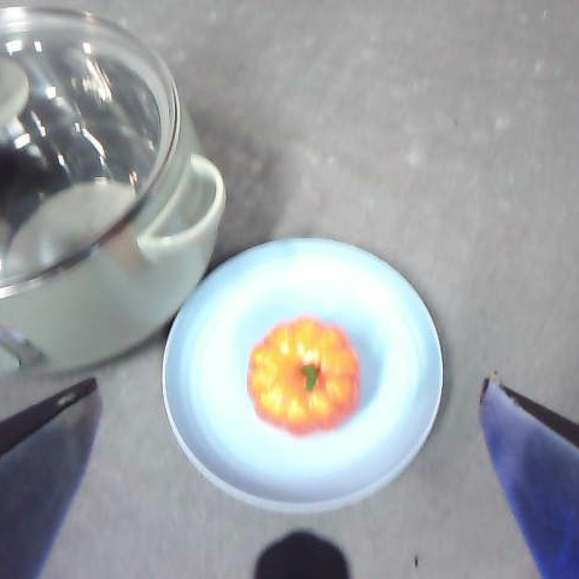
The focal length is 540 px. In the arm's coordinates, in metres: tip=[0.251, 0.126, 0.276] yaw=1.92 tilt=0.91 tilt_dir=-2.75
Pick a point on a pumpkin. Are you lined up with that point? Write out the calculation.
Pumpkin: pixel (304, 373)
Spot straight below the gripper: (307, 533)
Gap right in the picture ≈ -0.001 m
Gap up in the picture ≈ 0.085 m
Picture right, in the arm's axes = (cos(yaw), sin(yaw)) = (cos(1.92), sin(1.92)) = (-0.342, 0.940)
Picture up, in the arm's axes = (-sin(yaw), cos(yaw)) = (-0.940, -0.342)
Move = gap right × picture right + gap up × picture up = -0.001 × (-0.342, 0.940) + 0.085 × (-0.940, -0.342) = (-0.080, -0.030) m
Goal = tip + move = (0.251, 0.126) + (-0.080, -0.030) = (0.171, 0.096) m
Length of the move = √((-0.080)² + (-0.030)²) = 0.085 m
Lined up (within 0.02 m)? 0.085 ≥ 0.02, so no
